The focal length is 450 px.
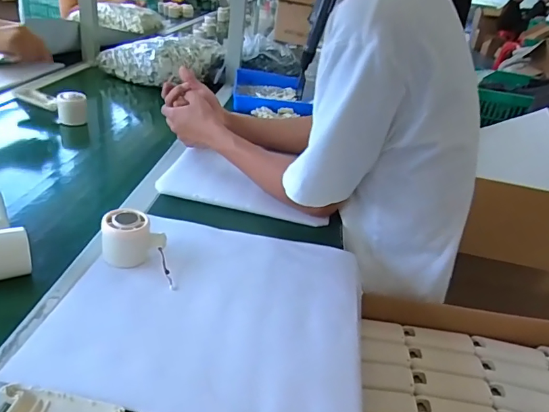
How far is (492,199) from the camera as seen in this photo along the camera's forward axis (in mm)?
1341

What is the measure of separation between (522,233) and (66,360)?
1.290 metres

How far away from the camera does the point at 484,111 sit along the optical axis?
1.721 metres

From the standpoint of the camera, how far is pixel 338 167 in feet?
2.010

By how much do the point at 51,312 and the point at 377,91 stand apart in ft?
1.454

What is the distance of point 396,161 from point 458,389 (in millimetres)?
321

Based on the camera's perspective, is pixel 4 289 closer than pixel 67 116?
Yes

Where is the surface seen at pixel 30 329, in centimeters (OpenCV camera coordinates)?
(-24.5, 12.4, 44.9)

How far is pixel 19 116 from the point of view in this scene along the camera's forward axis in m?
1.326

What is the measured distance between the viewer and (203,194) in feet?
2.338

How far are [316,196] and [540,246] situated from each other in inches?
38.80

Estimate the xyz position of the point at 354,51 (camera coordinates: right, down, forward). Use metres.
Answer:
(0.092, -0.180, 0.525)

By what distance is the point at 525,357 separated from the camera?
680mm

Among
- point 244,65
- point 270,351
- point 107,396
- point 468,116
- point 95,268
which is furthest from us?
point 244,65

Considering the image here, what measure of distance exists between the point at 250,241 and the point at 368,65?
27.8cm

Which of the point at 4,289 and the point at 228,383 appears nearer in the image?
the point at 228,383

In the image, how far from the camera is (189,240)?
0.598m

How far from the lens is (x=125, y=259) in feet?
1.772

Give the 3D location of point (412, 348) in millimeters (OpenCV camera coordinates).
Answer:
(203, 209, 665)

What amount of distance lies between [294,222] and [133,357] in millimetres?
343

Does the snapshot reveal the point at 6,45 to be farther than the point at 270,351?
Yes

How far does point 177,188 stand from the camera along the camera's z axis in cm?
71.7

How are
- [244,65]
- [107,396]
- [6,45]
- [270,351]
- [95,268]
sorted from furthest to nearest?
[244,65]
[6,45]
[95,268]
[270,351]
[107,396]
